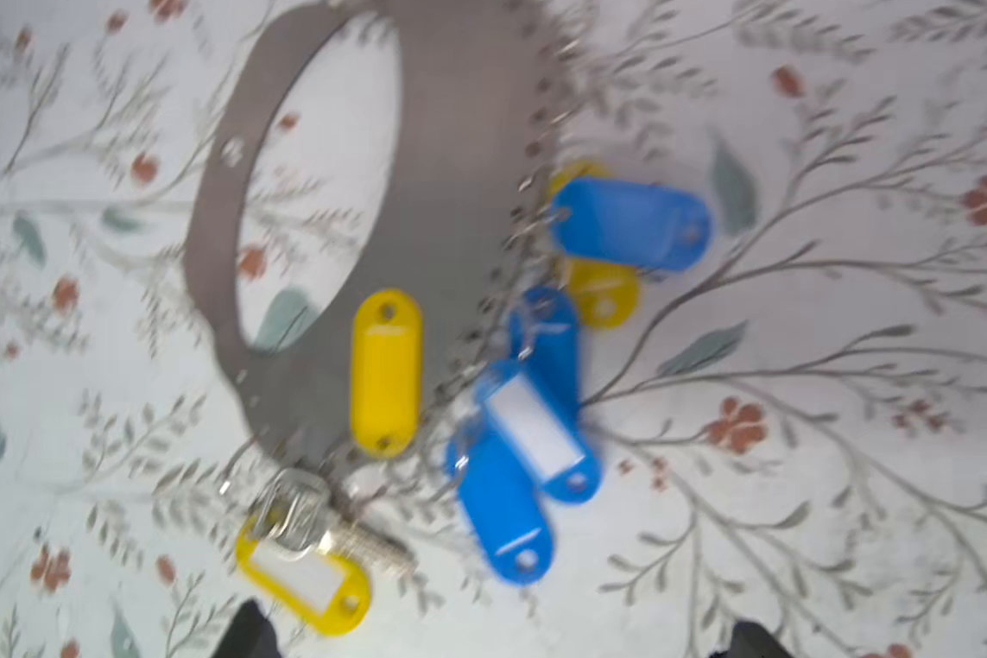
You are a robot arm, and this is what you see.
Which direction should a lid resting on the yellow key tag at <386, 355> be shifted in the image to cover the blue plastic tag at <547, 445> instead, left or right?

Right

Cropping steadily from the left border, which object starts losing pixels first: the blue plastic tag at <547, 445> or the yellow key tag at <386, 355>?

The yellow key tag

